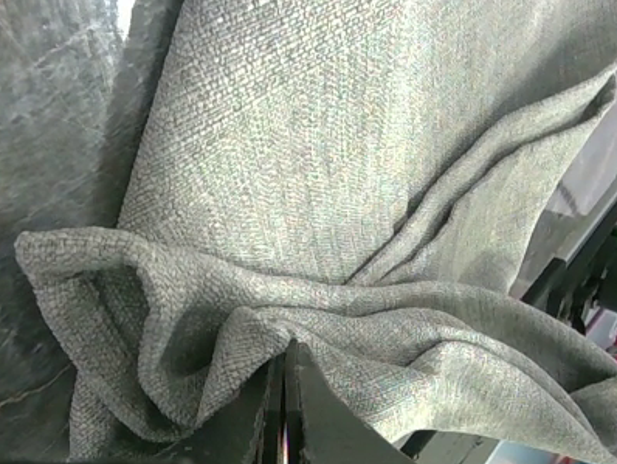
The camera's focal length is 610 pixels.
depth of the napkin at (374, 140) Answer: approx. 15.2 cm
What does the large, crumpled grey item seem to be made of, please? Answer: Woven fabric
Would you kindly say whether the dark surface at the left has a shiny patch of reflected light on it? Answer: Yes, near the top.
What is the distance between point (512, 329) and the napkin at (374, 140), measured point to point? Answer: approx. 11.4 cm
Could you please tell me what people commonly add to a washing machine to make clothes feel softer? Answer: Fabric softener
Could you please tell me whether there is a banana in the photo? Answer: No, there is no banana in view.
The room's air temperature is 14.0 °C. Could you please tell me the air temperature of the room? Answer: 14.0 °C
